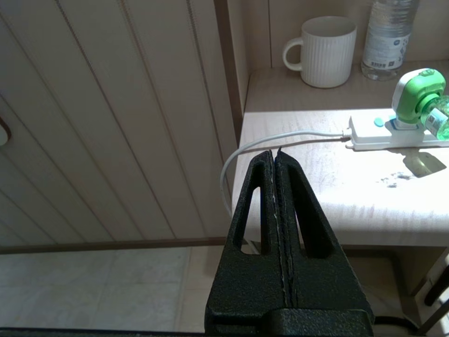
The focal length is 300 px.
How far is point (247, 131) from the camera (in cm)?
49.2
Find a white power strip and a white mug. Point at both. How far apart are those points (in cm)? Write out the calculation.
White power strip: at (378, 134), depth ≈ 41.5 cm
White mug: at (328, 39), depth ≈ 48.3 cm
Difference across the image ≈ 16.8 cm
Depth difference = 48.3 - 41.5 = 6.8 cm
Distance = sqrt(difference across the image^2 + depth difference^2) = sqrt(16.8^2 + 6.8^2) = 18.1 cm
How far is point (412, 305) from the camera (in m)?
1.001
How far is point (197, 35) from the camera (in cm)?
64.4
